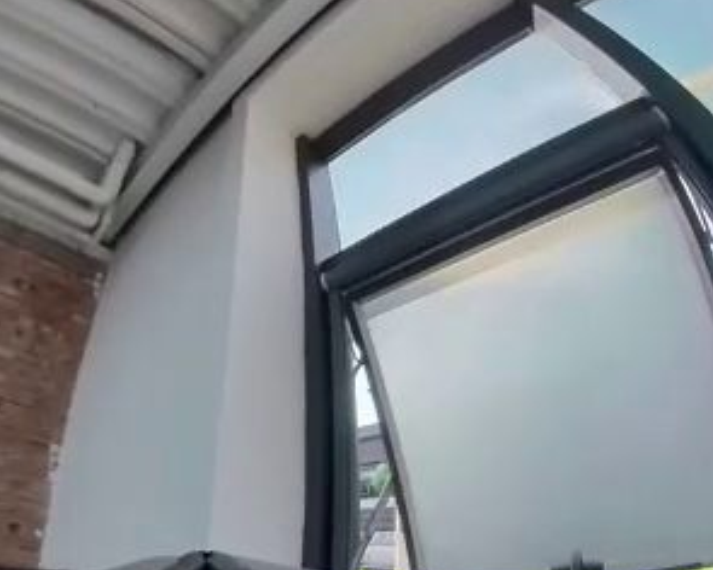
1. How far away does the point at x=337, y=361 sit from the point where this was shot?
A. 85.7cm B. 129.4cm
A.
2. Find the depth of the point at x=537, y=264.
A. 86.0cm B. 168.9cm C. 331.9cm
A.
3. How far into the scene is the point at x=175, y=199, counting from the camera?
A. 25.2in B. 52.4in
B.
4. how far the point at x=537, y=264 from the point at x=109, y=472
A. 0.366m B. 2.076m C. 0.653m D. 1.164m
D.
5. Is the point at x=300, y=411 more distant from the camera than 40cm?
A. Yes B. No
A.
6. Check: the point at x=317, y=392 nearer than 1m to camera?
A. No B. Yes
B.
